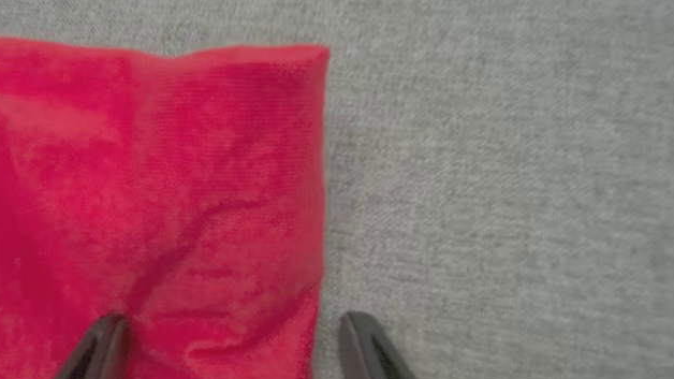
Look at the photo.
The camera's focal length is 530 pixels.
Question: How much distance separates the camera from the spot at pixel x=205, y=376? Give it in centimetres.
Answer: Approximately 8.7cm.

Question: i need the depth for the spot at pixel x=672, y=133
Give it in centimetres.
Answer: Roughly 11.0cm from the viewpoint.

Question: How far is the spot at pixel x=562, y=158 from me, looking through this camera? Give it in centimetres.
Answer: 10.7cm.

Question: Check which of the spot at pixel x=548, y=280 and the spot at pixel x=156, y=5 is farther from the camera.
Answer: I'd go with the spot at pixel x=156, y=5.

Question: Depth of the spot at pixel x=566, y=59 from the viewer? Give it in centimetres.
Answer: 11.7cm or so.

